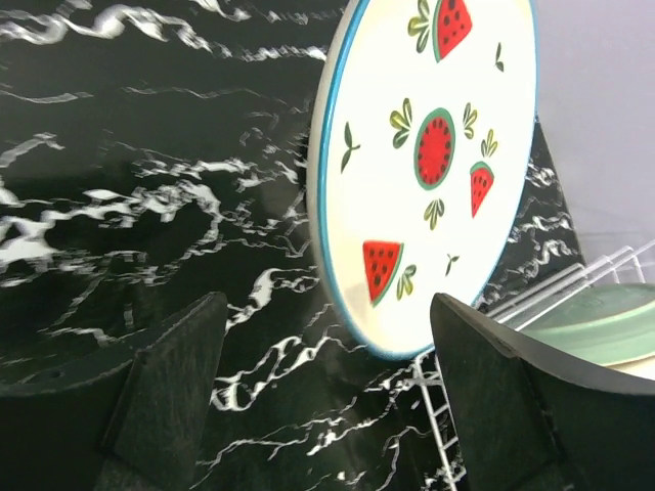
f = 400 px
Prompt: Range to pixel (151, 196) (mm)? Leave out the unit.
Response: 277

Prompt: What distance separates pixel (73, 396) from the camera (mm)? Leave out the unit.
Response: 62

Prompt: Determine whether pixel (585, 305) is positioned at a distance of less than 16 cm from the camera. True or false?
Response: False.

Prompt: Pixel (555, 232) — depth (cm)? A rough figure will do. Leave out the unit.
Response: 58

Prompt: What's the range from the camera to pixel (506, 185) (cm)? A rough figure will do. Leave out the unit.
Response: 27

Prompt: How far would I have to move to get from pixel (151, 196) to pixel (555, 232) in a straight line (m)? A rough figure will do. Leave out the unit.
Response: 0.54

